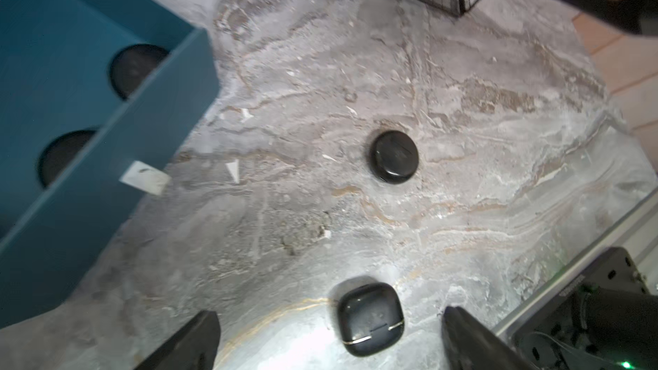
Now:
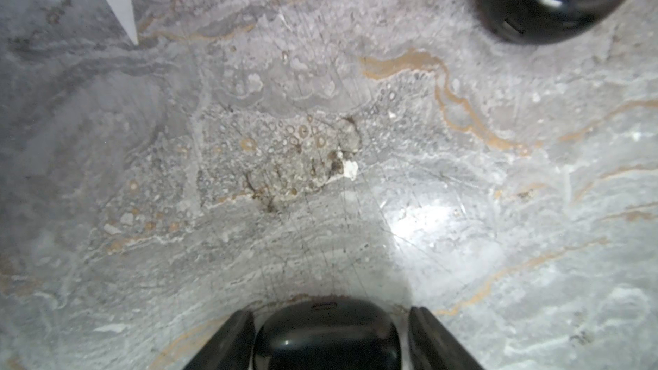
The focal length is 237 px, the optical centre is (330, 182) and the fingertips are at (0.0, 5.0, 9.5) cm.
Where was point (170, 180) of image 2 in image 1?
[245, 241]
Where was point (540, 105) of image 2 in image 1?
[401, 205]
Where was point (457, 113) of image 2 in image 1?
[369, 209]
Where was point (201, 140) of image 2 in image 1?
[262, 222]
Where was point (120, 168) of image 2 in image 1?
[222, 236]
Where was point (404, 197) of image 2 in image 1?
[352, 246]
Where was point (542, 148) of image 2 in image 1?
[405, 222]
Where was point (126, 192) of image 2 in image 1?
[223, 248]
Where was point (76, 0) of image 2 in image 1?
[215, 166]
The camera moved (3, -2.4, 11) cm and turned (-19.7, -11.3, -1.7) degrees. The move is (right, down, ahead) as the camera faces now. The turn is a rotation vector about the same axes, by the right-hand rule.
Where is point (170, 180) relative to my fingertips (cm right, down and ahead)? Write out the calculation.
In image 1: (245, 241)
Lens distortion: small
Without the rotation = (245, 241) rotated by (19.7, 11.3, 1.7) degrees = (296, 156)
Shift in x = 296 - 170 = 126 px
Pixels from centre = 296 - 330 = -34 px
Depth = (focal length × move right - pixels from centre × move ahead) / shift = (237 × 3 - (-34) × 11) / 126 = (711 - (-374)) / 126 = 1085 / 126 = 8.6 cm
Right of the camera = (x - centre x) × depth / focal length = (170 - 330) × 8.6 / 237 = -5.8 cm
Down from the camera = (y - centre y) × depth / focal length = (180 - 182) × 8.6 / 237 = -0.1 cm
From the fingertips = (right, down, depth) - fingertips = (-5.8, -0.1, 8.6) - (0.0, 5.0, 9.5) = (-5.8, -5.1, -0.9) cm
Between the fingers? no
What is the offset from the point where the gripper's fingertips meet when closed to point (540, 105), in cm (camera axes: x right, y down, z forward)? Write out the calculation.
In image 1: (401, 205)
Lens distortion: small
Without the rotation = (401, 205) rotated by (19.7, 11.3, 1.7) degrees = (459, 124)
Shift in x = 459 - 540 = -81 px
Pixels from centre = 459 - 330 = 129 px
Depth = (focal length × move right - pixels from centre × move ahead) / shift = (237 × 3 - 129 × 11) / (-81) = (711 - 1419) / (-81) = -708 / (-81) = 8.7 cm
Right of the camera = (x - centre x) × depth / focal length = (540 - 330) × 8.7 / 237 = 7.7 cm
Down from the camera = (y - centre y) × depth / focal length = (105 - 182) × 8.7 / 237 = -2.8 cm
From the fingertips = (right, down, depth) - fingertips = (7.7, -2.8, 8.7) - (0.0, 5.0, 9.5) = (7.7, -7.8, -0.8) cm
Between the fingers? no
